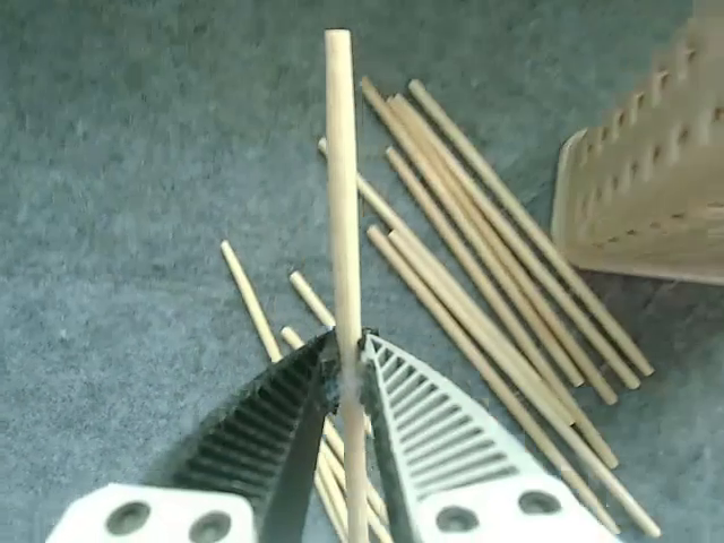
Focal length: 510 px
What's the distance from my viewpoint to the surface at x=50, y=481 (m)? Estimated at 0.252 m.
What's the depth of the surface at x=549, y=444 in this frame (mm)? Approximately 249 mm.
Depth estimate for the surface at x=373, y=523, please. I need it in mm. I'd say 246 mm.
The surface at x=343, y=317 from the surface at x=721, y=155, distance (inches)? Roughly 4.4 in in a straight line.
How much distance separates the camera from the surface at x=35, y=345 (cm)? 26.2 cm or so.
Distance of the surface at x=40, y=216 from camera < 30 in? yep
